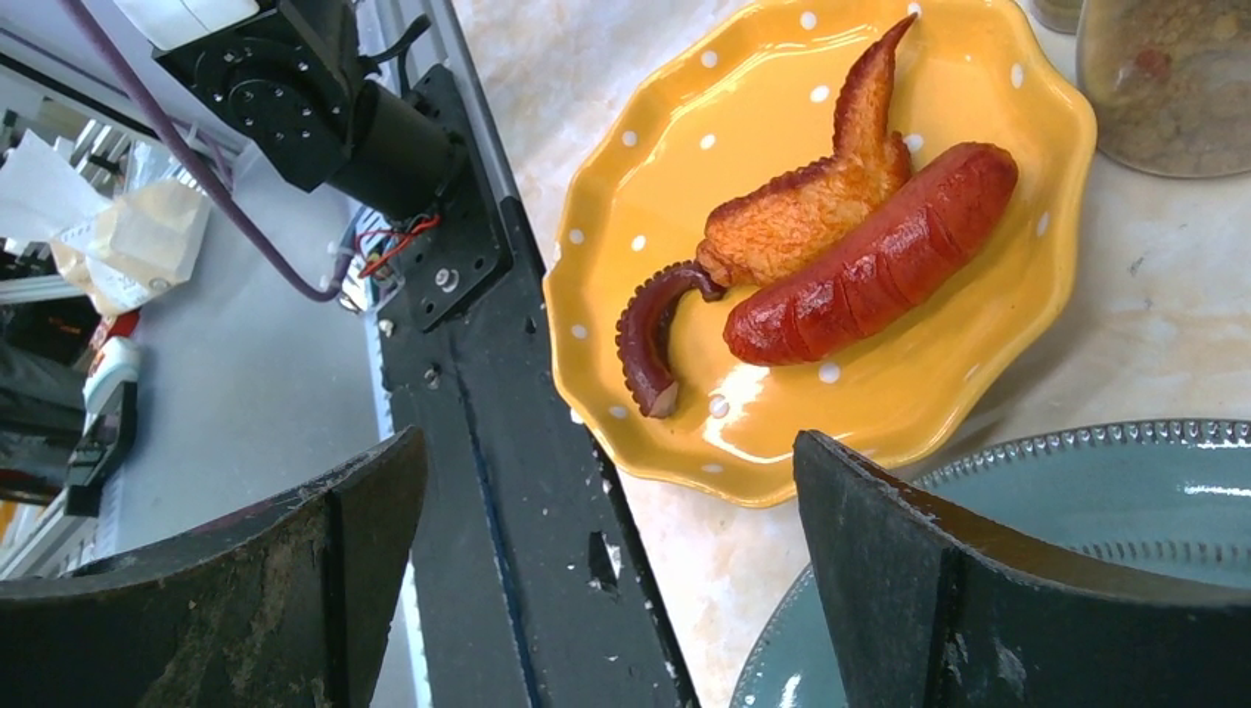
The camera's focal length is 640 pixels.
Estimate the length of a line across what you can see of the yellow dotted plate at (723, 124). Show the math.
Real size ≈ 18.7 cm
Edges: (561, 252), (1076, 252)
Size in the image = 1076 - 561 = 515 px
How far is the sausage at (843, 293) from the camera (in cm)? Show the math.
Real size ≈ 9.1 cm
Edges: (750, 362), (1016, 166)
Size in the image = √((1016 - 750)² + (362 - 166)²) = 330 px
Distance = focal length × real size / size in the image = 640 × 9.1 / 330 = 17.6 cm
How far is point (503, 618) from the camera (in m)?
0.261
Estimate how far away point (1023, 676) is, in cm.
6.6
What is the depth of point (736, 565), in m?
0.216
